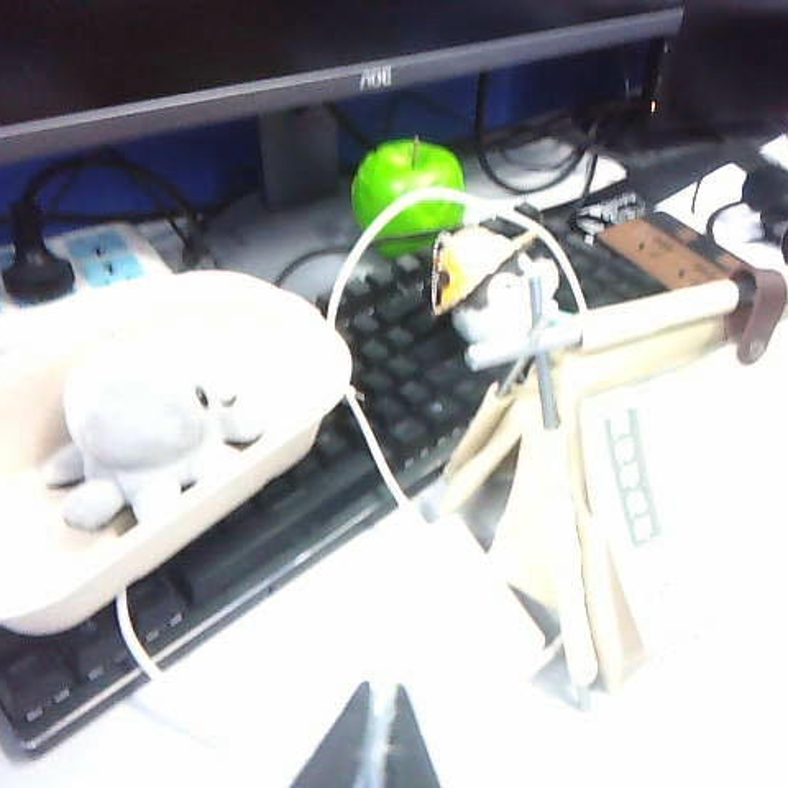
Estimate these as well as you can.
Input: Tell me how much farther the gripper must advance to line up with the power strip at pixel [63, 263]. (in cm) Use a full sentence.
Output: The gripper's remaining advance to be level with the power strip at pixel [63, 263] is 36.6 centimeters.
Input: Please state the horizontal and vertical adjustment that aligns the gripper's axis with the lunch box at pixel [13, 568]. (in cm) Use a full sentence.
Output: In gripper coordinates, pointing the fingers straight at the lunch box at pixel [13, 568] calls for a shift of 16.5 centimeters to the left and 12.3 centimeters down.
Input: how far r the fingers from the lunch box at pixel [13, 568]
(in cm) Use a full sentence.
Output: Measured from the fingertips, the lunch box at pixel [13, 568] is 26.0 centimeters away.
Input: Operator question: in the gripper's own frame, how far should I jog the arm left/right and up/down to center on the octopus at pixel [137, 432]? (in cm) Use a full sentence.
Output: The alignment correction needed for the octopus at pixel [137, 432] in gripper coordinates is 11.6 centimeters to the left and 7.4 centimeters down.
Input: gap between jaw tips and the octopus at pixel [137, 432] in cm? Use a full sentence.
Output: The gap from the gripper tips to the octopus at pixel [137, 432] is around 22.7 centimeters.
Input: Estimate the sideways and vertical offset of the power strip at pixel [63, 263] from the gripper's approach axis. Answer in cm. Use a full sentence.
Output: Aligning the claw with the power strip at pixel [63, 263] in the tool frame takes 22.9 centimeters to the left and 6.9 centimeters down.
